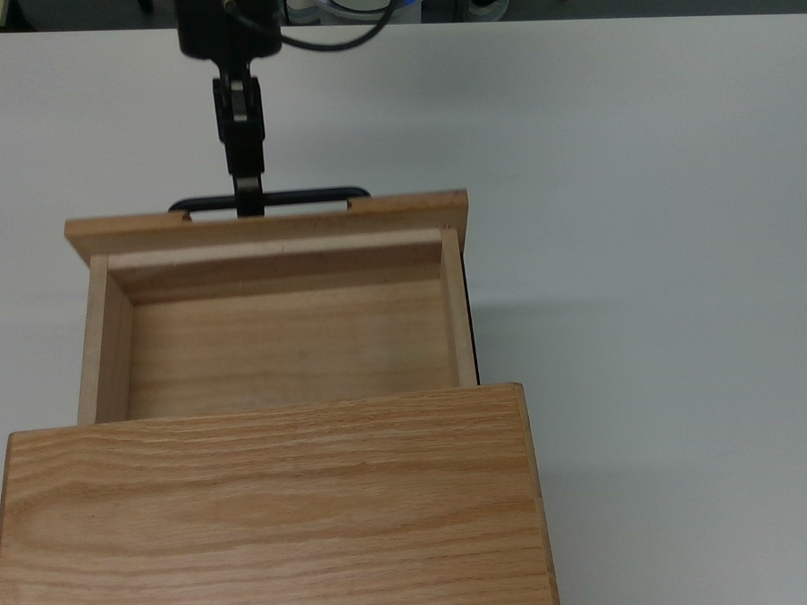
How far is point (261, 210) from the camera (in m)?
0.647
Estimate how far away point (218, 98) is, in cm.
59.4
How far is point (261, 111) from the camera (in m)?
0.605
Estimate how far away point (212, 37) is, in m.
0.559
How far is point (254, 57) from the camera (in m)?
0.573
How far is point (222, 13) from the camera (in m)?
0.553
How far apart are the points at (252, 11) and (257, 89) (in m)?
0.059
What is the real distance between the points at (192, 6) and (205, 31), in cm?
1.8
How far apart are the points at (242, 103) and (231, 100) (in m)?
0.012
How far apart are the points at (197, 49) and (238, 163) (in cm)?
8.5
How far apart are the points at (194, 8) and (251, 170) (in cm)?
11.9
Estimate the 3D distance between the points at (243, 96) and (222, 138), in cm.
4.7
